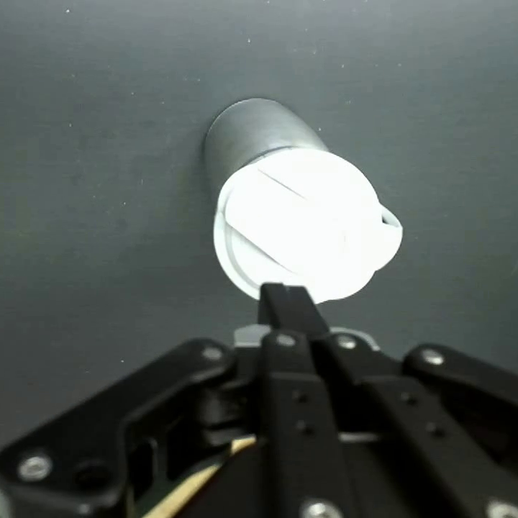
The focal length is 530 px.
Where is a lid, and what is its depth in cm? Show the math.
Location: (308, 232)
Edges: (231, 279), (366, 180)
Size in the image = sqrt((366 - 231)^2 + (279 - 180)^2) = 167 px
Physical size: about 8.7 cm
Distance = focal length * physical size / size in the image = 530 * 8.7 / 167 = 27.6 cm
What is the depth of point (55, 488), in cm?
8.2
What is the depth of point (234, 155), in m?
0.325
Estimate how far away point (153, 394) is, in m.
0.105
